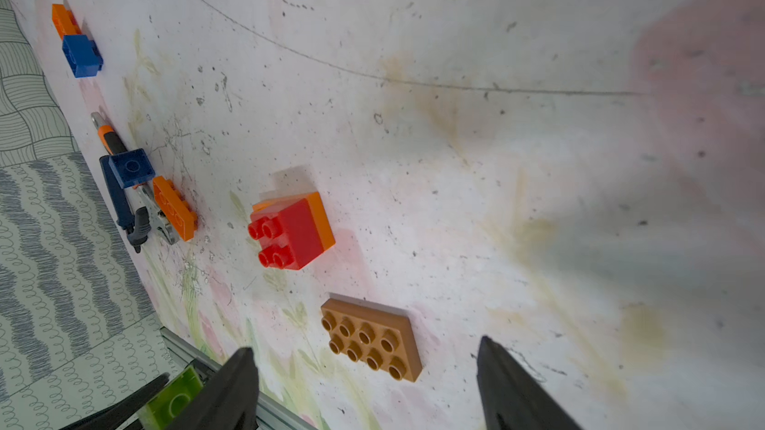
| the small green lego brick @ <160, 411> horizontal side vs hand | left |
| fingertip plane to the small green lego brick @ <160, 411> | 2.0 in |
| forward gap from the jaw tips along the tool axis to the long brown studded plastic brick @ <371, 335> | 2.2 in |
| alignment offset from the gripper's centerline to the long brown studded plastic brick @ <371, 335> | 0.1 in to the right / 2.3 in down |
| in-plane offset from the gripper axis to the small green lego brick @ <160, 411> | 5.1 in to the left / 4.6 in down |
